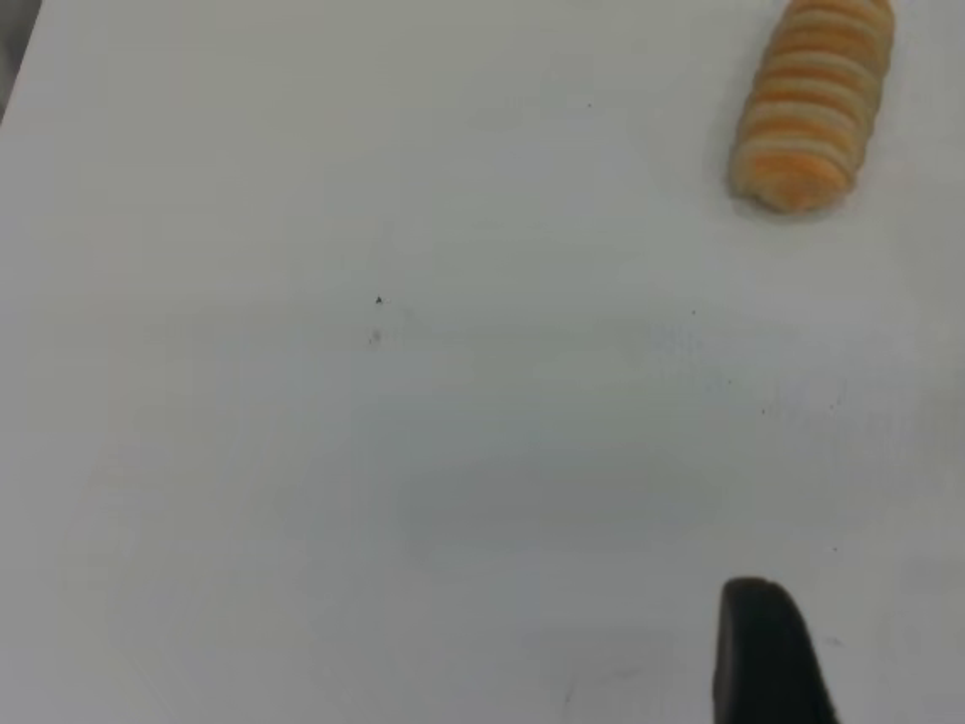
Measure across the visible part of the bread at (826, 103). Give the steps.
True size ≈ 6.2 cm
Endpoints: (754, 81), (872, 118)
Size in pixels = √((872 − 754)² + (118 − 81)²) = 124 px
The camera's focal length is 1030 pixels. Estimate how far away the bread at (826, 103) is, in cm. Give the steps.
Depth = focal length × true size ÷ size in pixels = 1030 × 6.2 ÷ 124 = 51.5 cm
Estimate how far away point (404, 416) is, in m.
0.478
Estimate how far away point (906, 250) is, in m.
0.517
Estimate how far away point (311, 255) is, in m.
0.518
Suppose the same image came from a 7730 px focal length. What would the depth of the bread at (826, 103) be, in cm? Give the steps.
Depth = focal length × true size ÷ size in pixels = 7730 × 6.2 ÷ 124 = 386.5 cm
